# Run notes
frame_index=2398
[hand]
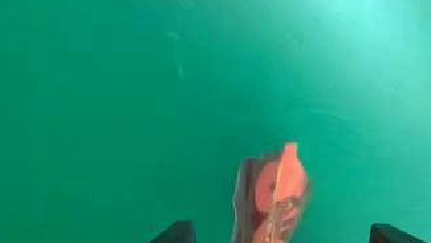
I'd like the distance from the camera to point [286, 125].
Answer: Approximately 9.3 inches
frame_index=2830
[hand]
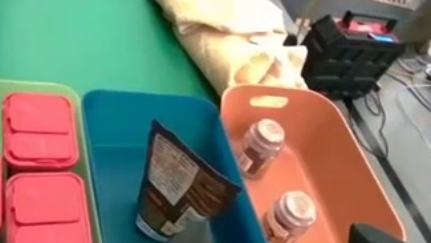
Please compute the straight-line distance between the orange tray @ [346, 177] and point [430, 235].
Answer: Approximately 65.8 inches
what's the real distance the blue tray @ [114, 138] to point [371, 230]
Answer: Approximately 14.0 inches
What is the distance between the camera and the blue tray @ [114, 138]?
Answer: Approximately 16.7 inches
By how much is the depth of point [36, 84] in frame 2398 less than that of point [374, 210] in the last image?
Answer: 5.9 inches
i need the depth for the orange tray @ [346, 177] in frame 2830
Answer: Approximately 17.6 inches
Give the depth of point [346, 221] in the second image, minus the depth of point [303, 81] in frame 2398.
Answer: 8.1 inches
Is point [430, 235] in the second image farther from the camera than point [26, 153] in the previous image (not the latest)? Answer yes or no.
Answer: Yes
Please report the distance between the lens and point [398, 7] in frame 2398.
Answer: Approximately 8.8 inches
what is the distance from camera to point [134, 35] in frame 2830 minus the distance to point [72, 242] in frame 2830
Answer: Approximately 11.9 inches
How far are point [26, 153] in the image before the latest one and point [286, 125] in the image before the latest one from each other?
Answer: Approximately 6.2 inches
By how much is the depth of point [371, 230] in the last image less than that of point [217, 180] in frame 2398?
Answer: 6.0 inches
